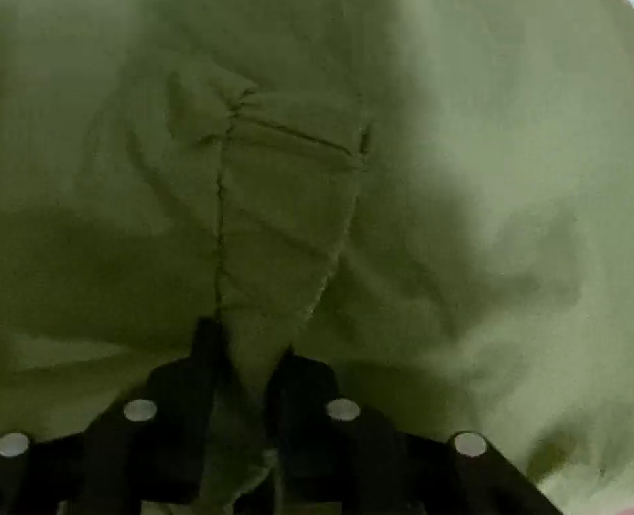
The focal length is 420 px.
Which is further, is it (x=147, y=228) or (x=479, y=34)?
(x=479, y=34)

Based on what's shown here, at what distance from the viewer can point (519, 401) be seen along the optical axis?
5.70 inches

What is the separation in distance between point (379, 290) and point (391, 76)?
72 mm

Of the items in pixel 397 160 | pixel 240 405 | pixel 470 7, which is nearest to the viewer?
pixel 240 405

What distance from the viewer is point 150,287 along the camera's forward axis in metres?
0.122

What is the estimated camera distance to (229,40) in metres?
0.124

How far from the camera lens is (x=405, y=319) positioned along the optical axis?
12.9 centimetres

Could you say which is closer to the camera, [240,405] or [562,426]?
[240,405]

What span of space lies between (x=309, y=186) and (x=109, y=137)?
6.7 centimetres

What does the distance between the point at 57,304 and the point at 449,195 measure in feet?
0.454

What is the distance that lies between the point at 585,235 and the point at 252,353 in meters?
0.144

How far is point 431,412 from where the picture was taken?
12.9 cm

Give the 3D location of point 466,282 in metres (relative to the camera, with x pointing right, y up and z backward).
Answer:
(0.051, -0.009, -0.135)

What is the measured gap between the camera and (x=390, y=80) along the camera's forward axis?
132mm

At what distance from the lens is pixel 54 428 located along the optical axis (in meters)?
0.114

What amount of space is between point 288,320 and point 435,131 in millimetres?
82

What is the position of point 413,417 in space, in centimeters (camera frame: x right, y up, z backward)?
(3.3, -5.2, -12.8)

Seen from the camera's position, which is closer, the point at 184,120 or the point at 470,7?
the point at 184,120

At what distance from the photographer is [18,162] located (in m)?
0.116

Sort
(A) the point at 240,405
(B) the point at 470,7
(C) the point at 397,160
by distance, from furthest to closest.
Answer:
(B) the point at 470,7 > (C) the point at 397,160 > (A) the point at 240,405

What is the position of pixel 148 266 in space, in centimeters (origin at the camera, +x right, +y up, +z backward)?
(-5.2, -0.3, -12.2)

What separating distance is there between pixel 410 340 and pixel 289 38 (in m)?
0.106

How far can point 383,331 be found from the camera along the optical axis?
127 millimetres
